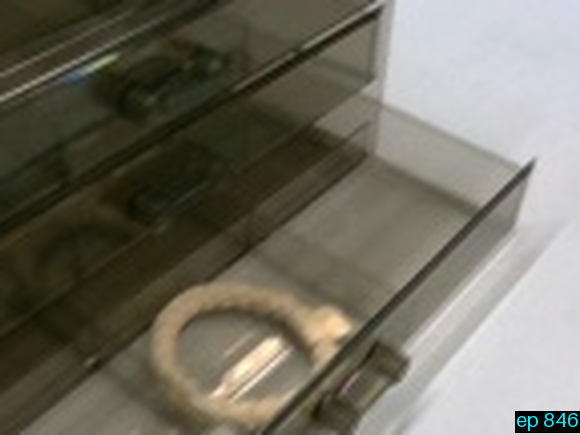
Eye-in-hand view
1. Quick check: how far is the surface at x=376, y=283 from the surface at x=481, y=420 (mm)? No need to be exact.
61 millimetres
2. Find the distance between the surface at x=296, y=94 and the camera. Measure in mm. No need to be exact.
295 millimetres
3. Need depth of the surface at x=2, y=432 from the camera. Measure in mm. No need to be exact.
240 millimetres
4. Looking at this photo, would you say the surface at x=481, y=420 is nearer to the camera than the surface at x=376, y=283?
Yes
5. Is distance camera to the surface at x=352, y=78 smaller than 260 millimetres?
No
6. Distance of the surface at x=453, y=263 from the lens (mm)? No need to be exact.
282 millimetres
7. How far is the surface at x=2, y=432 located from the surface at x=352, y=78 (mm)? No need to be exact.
173 millimetres
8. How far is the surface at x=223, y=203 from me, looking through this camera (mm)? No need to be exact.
286 millimetres
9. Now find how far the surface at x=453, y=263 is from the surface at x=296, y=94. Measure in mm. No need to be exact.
76 millimetres
